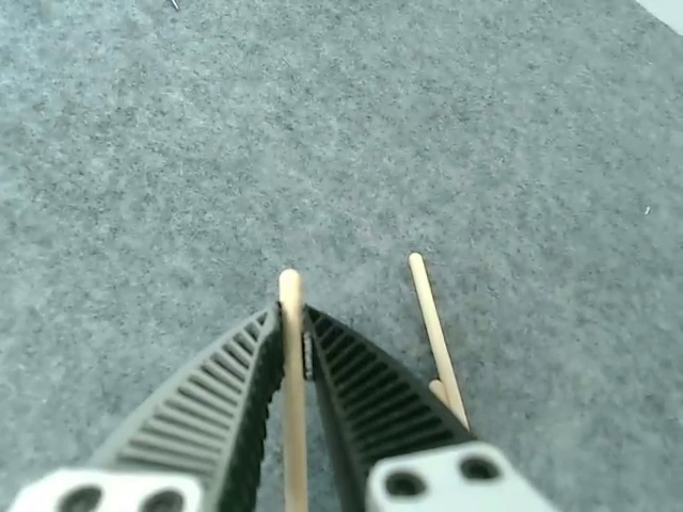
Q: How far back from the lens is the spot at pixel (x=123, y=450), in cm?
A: 8.1 cm
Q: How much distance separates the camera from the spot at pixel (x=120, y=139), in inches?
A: 7.7 in
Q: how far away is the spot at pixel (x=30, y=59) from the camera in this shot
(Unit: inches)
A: 7.8 in
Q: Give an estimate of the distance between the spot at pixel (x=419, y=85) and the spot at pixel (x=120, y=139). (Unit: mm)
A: 146 mm
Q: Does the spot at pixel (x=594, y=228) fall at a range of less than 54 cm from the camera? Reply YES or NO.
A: YES
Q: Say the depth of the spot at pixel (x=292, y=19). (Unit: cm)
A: 24.4 cm
